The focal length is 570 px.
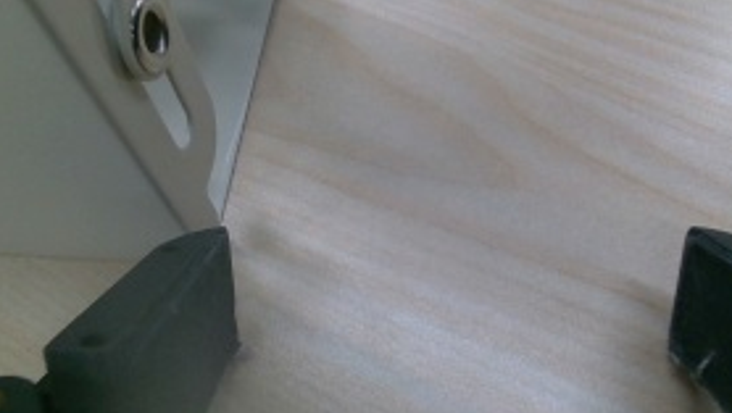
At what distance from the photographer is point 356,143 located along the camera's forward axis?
0.411 feet

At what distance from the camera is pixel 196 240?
8.7 centimetres

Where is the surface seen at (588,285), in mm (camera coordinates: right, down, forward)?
(42, 15, 105)

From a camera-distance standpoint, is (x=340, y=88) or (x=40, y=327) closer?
(x=40, y=327)

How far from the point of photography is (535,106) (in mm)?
128

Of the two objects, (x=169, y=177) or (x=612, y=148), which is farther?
(x=612, y=148)

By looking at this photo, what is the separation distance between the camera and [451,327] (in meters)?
0.10

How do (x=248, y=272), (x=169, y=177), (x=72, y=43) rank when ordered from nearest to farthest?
(x=72, y=43) < (x=169, y=177) < (x=248, y=272)

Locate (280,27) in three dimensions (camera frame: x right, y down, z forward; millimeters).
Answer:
(-21, -44, 145)

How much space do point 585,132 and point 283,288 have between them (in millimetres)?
73

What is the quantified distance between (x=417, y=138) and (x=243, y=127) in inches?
1.51

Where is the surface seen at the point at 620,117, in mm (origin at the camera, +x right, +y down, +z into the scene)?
(57, -20, 125)

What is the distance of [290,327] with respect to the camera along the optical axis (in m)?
0.10

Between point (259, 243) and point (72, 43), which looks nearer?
point (72, 43)

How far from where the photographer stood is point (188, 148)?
0.10 metres

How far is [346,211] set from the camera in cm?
11.7

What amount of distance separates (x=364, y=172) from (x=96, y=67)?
61 mm

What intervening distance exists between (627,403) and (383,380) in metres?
0.04

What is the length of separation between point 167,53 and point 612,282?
0.09 m

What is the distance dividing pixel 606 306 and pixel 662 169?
0.04 meters

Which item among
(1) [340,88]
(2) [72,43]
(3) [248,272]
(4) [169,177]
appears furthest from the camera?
(1) [340,88]

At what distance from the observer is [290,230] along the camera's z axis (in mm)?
115

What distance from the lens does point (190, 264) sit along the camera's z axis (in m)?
0.08
